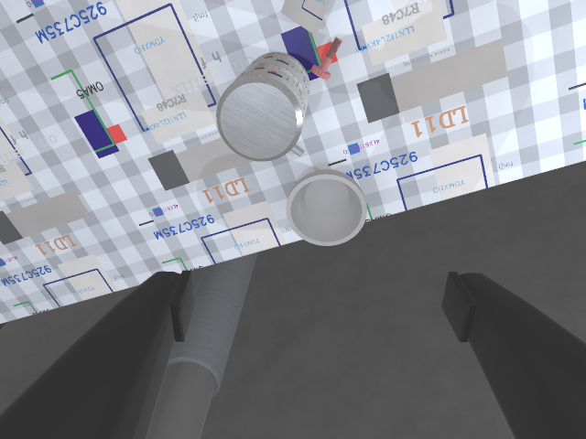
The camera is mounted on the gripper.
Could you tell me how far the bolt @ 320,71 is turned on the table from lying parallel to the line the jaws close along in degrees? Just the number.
63
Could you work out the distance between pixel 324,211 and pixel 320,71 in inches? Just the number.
6.0
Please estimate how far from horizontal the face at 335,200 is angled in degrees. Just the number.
0
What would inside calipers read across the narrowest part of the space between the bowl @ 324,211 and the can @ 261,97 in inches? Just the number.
2.1
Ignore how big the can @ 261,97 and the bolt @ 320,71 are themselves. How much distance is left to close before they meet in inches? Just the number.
0.2
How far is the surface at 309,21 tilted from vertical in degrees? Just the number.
35
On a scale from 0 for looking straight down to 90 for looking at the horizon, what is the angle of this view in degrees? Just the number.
29
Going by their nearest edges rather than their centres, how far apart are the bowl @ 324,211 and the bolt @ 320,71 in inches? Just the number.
3.4
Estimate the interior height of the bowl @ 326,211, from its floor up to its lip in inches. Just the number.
1.4
